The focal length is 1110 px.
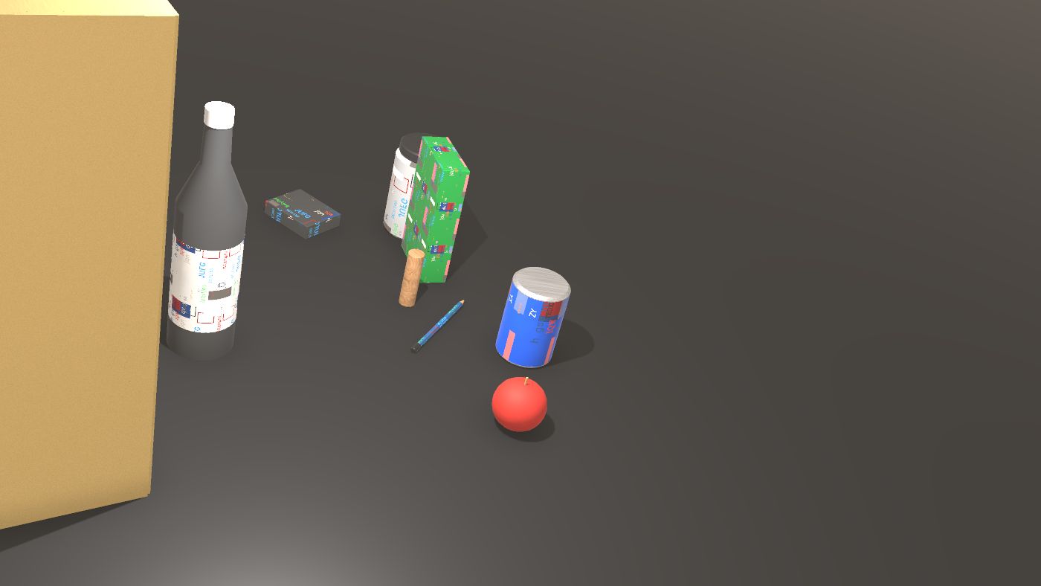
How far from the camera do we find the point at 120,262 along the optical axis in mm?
920

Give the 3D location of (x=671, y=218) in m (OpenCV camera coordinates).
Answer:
(0.251, -0.124, 1.844)

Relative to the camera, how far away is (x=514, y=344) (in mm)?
1384

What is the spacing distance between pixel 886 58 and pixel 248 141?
1840 mm

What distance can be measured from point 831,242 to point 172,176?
42.60 inches

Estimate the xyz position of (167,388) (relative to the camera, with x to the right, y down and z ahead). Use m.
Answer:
(-0.388, 0.105, 1.221)

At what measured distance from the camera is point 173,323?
125.6 centimetres

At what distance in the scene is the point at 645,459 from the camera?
1.303m

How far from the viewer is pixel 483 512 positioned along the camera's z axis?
117.0cm

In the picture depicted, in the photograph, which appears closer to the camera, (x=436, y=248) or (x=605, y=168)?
(x=436, y=248)

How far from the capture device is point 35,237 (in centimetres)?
86.7

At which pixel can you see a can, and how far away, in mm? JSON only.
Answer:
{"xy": [532, 317], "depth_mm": 1356}

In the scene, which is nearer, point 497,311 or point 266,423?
point 266,423

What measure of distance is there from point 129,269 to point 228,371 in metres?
0.357

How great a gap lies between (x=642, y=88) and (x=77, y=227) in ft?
5.254

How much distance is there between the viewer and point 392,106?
6.443 feet

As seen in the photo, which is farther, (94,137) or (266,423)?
(266,423)

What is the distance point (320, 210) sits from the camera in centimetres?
157.1

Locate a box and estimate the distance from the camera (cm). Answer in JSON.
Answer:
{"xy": [302, 213], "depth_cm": 155.1}
